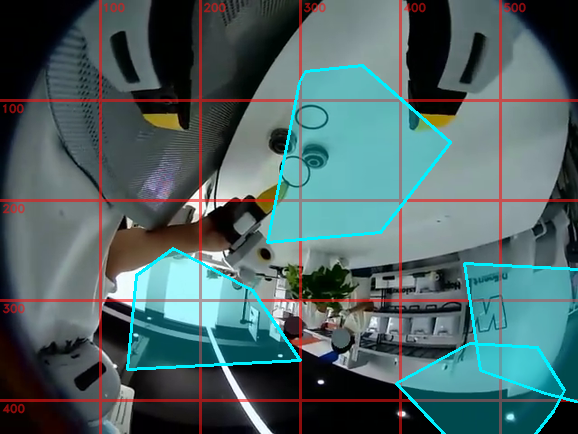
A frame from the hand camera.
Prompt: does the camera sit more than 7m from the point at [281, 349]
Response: No

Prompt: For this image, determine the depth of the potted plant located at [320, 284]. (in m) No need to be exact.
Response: 0.9

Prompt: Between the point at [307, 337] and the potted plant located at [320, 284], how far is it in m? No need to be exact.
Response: 3.6

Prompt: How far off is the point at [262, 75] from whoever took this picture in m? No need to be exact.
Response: 0.2

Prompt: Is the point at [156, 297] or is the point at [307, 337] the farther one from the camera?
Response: point at [156, 297]

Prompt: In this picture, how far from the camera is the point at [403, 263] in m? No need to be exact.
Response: 2.4

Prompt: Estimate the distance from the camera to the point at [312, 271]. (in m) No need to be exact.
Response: 0.9

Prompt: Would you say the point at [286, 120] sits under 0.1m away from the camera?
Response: No

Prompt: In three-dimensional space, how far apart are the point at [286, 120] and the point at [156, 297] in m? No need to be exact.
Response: 6.2

